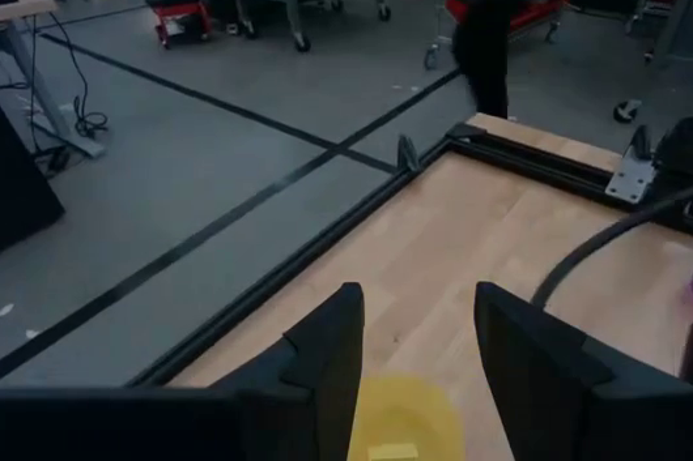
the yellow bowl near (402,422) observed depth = 0.414 m
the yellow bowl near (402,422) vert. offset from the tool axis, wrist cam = 0.264 m down
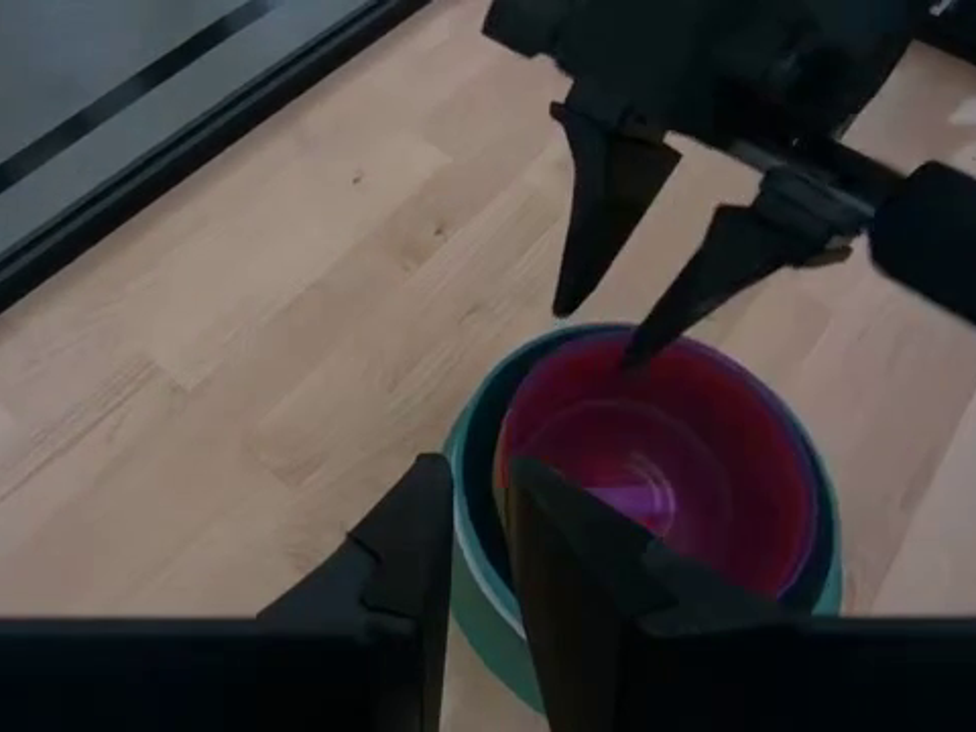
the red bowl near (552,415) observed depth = 0.287 m
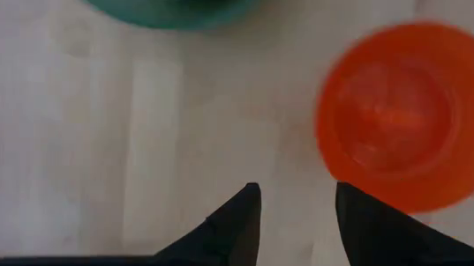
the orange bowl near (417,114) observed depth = 0.215 m
